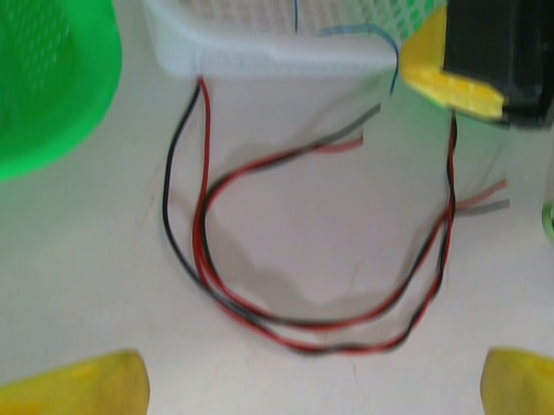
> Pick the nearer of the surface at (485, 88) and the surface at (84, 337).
The surface at (485, 88).
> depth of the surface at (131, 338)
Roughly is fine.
Around 10 inches.
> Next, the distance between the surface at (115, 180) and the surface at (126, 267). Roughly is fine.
Around 2 inches.
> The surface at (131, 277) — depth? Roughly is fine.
Around 10 inches.
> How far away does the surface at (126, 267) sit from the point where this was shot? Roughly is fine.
Around 10 inches.
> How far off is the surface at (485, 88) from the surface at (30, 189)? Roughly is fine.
Around 10 inches.
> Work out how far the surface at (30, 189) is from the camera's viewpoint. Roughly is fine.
Around 10 inches.
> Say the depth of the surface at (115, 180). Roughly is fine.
Around 11 inches.
